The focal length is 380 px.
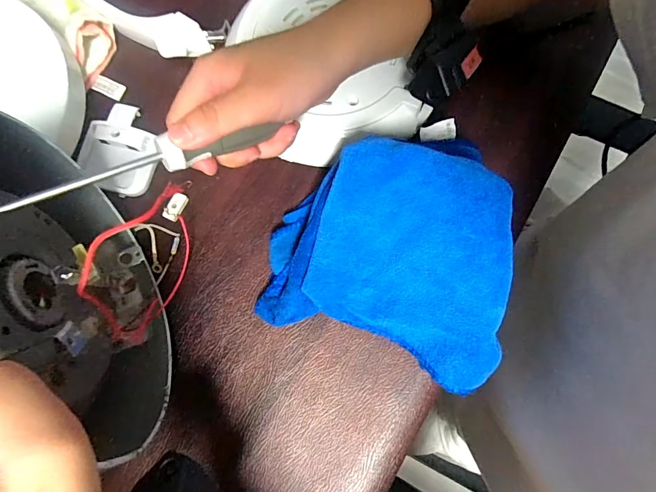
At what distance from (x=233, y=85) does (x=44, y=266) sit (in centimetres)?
15.6

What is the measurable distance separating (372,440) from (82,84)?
0.41 m

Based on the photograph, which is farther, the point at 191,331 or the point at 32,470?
the point at 191,331

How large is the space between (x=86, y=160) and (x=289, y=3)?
236 millimetres

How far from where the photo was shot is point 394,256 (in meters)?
0.26

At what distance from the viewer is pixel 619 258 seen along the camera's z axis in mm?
242

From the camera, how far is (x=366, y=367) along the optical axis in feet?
1.01

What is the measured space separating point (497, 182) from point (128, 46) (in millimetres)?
375

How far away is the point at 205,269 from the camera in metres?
0.33

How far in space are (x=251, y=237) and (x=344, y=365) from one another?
0.444 ft

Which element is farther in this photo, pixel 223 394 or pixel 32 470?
pixel 223 394

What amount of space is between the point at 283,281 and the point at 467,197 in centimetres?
15.2

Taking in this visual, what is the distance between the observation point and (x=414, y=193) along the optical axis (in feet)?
0.84

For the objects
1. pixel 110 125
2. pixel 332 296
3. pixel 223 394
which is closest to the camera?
pixel 332 296

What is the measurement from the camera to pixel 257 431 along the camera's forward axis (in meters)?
0.30

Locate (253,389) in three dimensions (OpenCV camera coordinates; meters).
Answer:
(-0.061, 0.117, 0.307)

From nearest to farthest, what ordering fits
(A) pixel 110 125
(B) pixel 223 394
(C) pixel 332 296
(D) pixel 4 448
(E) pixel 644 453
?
(D) pixel 4 448, (E) pixel 644 453, (C) pixel 332 296, (B) pixel 223 394, (A) pixel 110 125

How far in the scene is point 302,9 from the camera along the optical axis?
337 millimetres

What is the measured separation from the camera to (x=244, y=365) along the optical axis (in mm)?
311

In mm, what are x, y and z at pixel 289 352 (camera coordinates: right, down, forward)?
(-32, 88, 312)

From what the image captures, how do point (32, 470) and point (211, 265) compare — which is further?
point (211, 265)

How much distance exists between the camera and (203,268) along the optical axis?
1.075 feet

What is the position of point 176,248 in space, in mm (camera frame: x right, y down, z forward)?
(-131, 2, 325)
